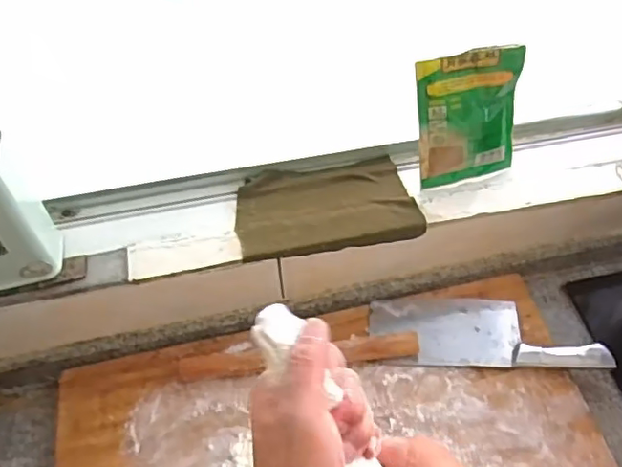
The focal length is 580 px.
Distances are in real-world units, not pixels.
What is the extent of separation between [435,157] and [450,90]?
0.257ft

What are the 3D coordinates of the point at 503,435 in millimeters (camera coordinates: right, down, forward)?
(215, 226, 642)

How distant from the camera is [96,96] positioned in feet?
2.129

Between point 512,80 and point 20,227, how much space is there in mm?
533

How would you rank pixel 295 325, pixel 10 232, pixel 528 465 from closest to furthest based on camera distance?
1. pixel 295 325
2. pixel 10 232
3. pixel 528 465

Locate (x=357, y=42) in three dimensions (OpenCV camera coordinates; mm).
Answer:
(62, -250, 757)

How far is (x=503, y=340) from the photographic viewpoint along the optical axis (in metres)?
0.698

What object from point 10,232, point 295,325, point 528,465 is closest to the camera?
point 295,325

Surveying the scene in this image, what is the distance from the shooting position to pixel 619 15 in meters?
0.698

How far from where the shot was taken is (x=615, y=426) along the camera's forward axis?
66.0 centimetres

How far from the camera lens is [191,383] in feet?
2.243

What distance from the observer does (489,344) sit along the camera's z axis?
0.696 meters

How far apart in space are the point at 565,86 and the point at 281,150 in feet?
1.241

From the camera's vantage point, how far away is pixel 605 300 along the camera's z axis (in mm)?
1104

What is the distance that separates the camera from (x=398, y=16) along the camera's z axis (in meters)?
0.746

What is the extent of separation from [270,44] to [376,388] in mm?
451

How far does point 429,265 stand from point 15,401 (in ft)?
1.744

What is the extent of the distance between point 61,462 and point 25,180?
30.8cm

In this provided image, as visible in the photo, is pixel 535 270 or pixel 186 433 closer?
pixel 186 433

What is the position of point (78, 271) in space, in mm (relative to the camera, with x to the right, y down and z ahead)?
(-252, 41, 637)

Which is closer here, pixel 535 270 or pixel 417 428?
pixel 417 428

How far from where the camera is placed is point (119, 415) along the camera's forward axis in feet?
2.204

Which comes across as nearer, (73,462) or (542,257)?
(73,462)
